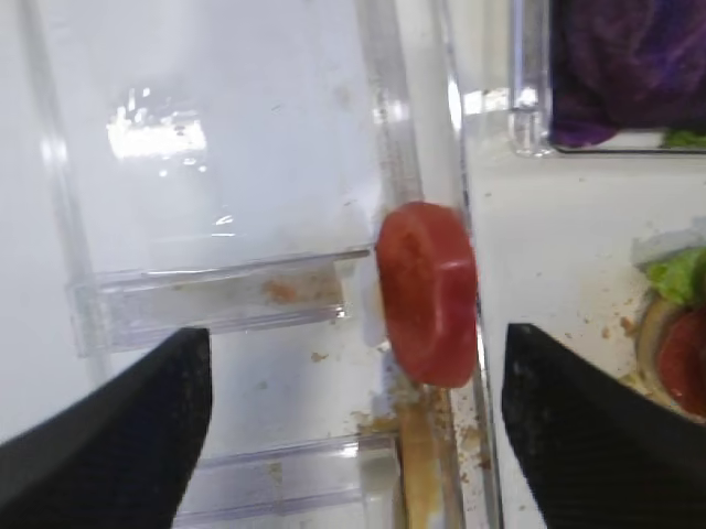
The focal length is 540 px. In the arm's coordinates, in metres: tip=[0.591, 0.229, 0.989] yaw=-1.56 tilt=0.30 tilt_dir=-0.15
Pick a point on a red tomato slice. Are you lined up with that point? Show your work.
Red tomato slice: at (427, 291)
Going straight down, the gripper lands at: (337, 269)
Offset right in the image ≈ 0.036 m
Offset up in the image ≈ -0.002 m
Image right, in the arm's axes = (cos(yaw), sin(yaw)) = (cos(-1.56), sin(-1.56)) = (0.011, -1.000)
Image up, in the arm's axes = (-sin(yaw), cos(yaw)) = (1.000, 0.011)
Move = offset right × image right + offset up × image up = 0.036 × (0.011, -1.000) + (-0.002) × (1.000, 0.011) = (-0.002, -0.036) m
Goal = tip + move = (0.591, 0.229) + (-0.002, -0.036) = (0.589, 0.193) m
Distance to move = √((-0.002)² + (-0.036)²) = 0.036 m
Lined up (within 0.02 m)? 0.036 ≥ 0.02, so no
